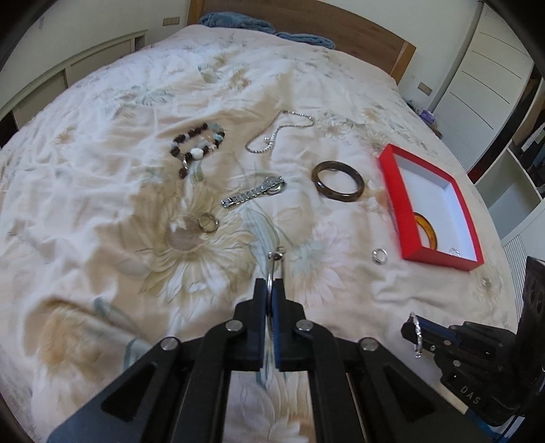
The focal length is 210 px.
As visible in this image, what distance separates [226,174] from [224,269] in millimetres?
117

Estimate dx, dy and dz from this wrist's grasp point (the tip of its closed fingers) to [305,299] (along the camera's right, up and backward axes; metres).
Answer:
(0.031, -0.026, -0.046)

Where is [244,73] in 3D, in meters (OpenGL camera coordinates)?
(-0.070, 0.425, -0.450)

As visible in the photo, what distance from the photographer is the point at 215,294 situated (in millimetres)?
158

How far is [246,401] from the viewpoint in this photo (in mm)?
111

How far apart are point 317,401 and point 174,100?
0.41 metres

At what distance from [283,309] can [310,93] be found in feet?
1.71

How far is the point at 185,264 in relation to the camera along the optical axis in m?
0.17

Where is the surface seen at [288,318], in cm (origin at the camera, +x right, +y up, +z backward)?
(0.8, -4.0, -8.8)

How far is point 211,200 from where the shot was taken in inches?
8.39

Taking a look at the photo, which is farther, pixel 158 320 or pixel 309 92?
pixel 309 92

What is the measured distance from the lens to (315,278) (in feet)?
0.63

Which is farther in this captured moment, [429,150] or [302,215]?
[429,150]

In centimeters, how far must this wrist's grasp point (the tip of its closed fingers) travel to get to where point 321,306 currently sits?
6.8

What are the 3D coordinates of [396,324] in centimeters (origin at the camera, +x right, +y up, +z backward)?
(13.4, -10.1, -17.6)

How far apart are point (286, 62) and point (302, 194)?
2.317 feet

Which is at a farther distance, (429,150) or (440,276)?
(429,150)

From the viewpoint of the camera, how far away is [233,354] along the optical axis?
6.8 cm

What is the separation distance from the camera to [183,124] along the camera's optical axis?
23.2 centimetres

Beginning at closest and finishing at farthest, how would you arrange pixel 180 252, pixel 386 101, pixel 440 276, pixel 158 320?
pixel 158 320, pixel 180 252, pixel 440 276, pixel 386 101

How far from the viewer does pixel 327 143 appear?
319mm

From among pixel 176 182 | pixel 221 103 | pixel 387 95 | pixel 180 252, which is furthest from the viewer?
pixel 387 95

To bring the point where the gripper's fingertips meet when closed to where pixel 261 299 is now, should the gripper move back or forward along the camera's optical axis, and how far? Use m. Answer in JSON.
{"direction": "back", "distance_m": 0.031}

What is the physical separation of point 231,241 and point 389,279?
181 millimetres

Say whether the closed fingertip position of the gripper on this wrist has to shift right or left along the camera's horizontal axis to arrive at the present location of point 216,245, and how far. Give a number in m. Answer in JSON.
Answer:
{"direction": "left", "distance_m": 0.048}

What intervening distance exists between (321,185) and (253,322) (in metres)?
0.21

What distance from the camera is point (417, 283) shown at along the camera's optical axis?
0.690 feet
